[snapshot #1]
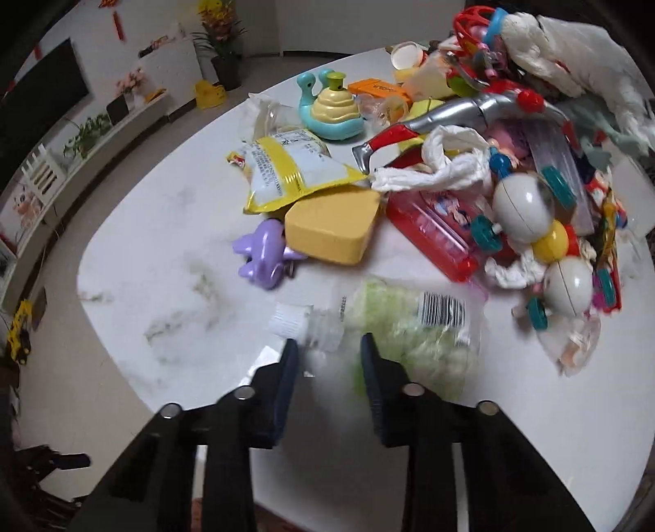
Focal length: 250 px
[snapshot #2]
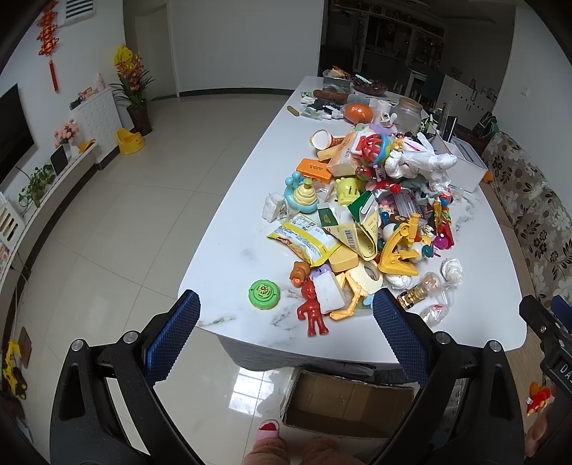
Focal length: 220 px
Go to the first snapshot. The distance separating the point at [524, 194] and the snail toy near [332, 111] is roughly 167mm.
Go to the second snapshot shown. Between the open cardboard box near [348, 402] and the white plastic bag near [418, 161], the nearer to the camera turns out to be the white plastic bag.
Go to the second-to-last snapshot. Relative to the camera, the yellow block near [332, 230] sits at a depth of 126mm.
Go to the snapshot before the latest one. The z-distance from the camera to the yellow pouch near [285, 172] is 137mm.
